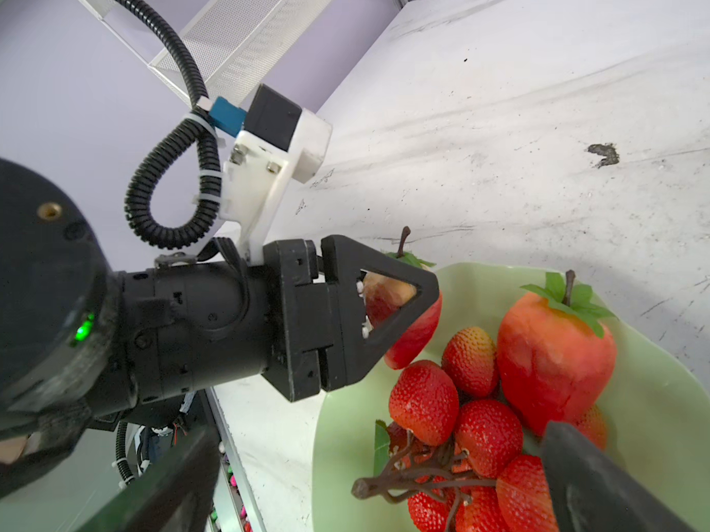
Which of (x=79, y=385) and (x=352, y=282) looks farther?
(x=352, y=282)

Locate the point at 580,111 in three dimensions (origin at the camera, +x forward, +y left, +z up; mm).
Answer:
(331, -230, 148)

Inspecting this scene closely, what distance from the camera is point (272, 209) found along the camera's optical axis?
173 millimetres

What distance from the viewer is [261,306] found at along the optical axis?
16.6 centimetres

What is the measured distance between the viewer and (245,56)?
0.483 meters

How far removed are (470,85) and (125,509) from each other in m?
0.506

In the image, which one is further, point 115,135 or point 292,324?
point 115,135

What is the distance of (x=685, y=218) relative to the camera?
0.783 feet

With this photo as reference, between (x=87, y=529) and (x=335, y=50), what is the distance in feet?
2.549

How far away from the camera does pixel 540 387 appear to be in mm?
176

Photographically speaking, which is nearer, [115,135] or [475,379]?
[475,379]

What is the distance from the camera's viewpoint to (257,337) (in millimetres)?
164

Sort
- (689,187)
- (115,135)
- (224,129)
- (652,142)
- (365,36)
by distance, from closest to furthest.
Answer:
(224,129)
(689,187)
(652,142)
(115,135)
(365,36)

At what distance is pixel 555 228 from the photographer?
29.2 centimetres

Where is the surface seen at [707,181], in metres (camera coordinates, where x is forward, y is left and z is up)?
(0.240, -0.264, 0.059)

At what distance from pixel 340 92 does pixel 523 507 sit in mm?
663

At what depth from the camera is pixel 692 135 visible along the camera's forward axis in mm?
260

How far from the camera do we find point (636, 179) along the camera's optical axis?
0.270 m

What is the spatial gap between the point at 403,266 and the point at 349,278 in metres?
0.038

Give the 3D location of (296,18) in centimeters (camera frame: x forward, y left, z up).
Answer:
(50.7, 8.7, 34.8)

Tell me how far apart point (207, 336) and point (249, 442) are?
26.6cm

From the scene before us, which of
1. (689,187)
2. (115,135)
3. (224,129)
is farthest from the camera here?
(115,135)

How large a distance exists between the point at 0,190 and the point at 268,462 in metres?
0.331
